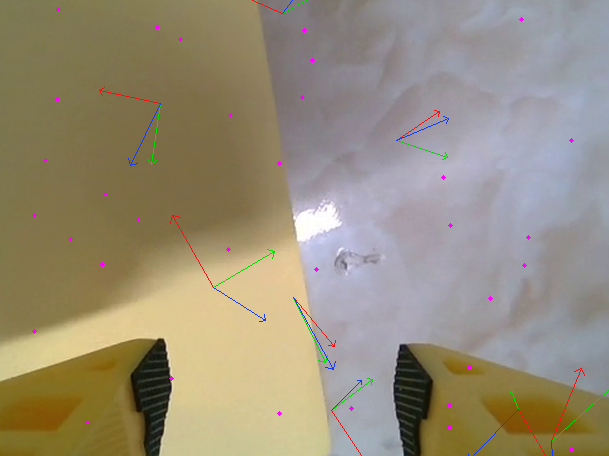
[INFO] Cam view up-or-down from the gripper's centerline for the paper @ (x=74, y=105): Up
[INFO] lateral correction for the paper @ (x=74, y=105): Left
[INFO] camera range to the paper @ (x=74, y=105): 9.7 centimeters
